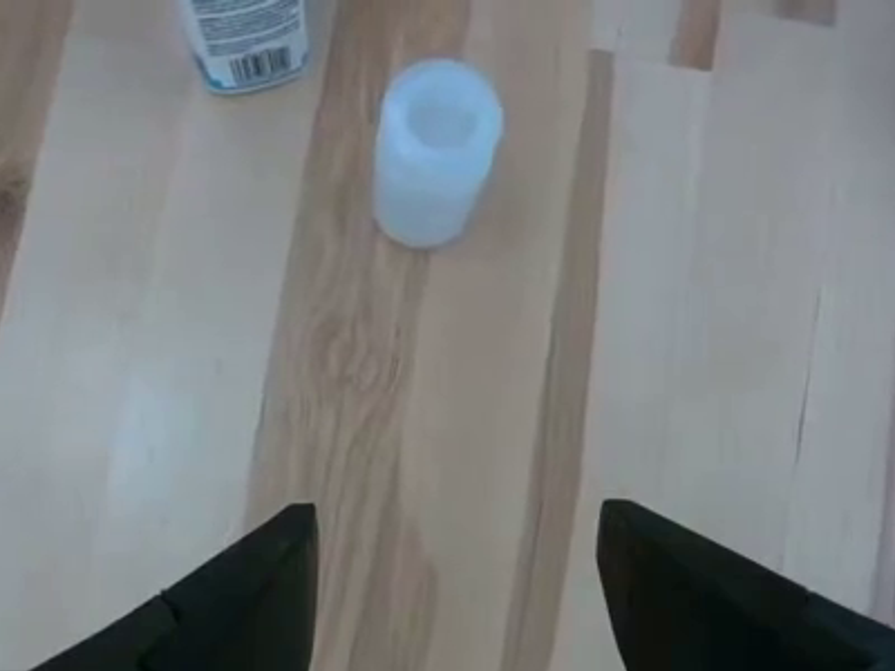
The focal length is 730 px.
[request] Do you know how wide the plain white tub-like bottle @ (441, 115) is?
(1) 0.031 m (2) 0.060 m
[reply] 1
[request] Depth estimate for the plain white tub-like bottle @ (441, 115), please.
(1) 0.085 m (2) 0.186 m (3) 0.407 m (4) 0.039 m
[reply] 2
